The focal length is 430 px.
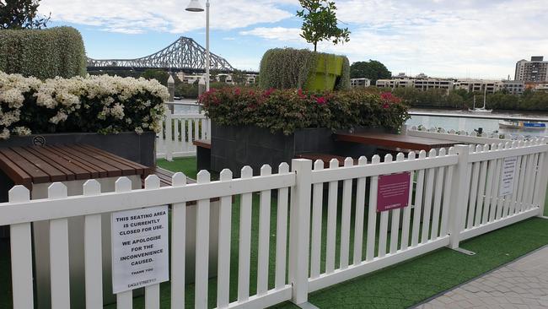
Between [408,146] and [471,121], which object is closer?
[408,146]

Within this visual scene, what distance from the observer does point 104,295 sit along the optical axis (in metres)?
3.04

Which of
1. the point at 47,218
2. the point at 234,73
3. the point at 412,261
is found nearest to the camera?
the point at 47,218

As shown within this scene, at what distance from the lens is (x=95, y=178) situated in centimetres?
297

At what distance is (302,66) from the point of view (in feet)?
26.0

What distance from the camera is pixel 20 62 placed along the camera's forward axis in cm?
518

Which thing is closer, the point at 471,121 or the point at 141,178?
the point at 141,178

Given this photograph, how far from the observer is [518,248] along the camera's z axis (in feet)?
14.9

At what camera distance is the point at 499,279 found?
12.3 feet

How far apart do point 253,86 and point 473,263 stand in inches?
243

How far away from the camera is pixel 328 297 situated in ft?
10.9

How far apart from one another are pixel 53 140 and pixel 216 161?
3.67 m

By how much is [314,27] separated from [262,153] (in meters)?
2.62

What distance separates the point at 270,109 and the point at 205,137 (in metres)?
4.15

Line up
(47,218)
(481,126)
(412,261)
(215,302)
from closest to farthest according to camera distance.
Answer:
(47,218) → (215,302) → (412,261) → (481,126)

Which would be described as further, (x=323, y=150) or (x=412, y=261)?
(x=323, y=150)

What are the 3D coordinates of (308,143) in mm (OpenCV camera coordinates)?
(501, -155, 6359)

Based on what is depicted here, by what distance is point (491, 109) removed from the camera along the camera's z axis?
1623 centimetres

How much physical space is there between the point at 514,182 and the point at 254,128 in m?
3.74

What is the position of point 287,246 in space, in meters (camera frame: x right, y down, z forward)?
(0.14, 0.92, 4.38)

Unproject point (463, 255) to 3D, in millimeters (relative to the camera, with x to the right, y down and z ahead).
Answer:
(1887, 1004, 4316)

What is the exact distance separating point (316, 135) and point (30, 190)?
4234mm

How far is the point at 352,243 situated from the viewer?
452cm
